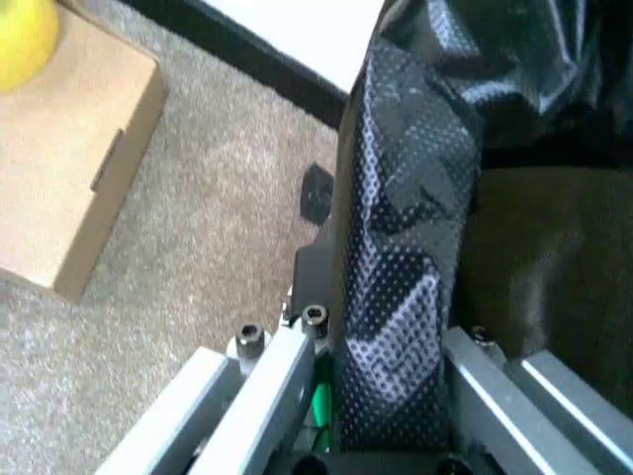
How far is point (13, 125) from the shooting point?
24.8 cm

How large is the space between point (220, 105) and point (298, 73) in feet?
0.325

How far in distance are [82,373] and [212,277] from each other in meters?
0.126

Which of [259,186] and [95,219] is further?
[259,186]

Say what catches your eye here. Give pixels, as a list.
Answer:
- garbage bag [396, 287]

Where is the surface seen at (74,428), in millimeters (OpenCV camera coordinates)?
(-202, 118, 264)

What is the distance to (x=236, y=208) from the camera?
1.186 ft

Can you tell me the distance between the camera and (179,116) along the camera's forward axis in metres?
0.363

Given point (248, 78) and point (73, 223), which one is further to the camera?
point (248, 78)

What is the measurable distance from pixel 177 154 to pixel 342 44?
204 millimetres

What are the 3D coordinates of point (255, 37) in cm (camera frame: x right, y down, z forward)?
(-7.0, -17.6, 36.7)

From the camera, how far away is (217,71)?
0.393m

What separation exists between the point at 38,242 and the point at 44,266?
1.5 centimetres

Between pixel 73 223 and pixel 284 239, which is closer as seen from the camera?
pixel 73 223

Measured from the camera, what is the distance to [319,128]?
1.405ft

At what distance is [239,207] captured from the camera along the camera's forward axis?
0.363 meters

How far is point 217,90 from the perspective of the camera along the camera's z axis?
38.8 cm

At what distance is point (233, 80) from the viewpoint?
398 millimetres
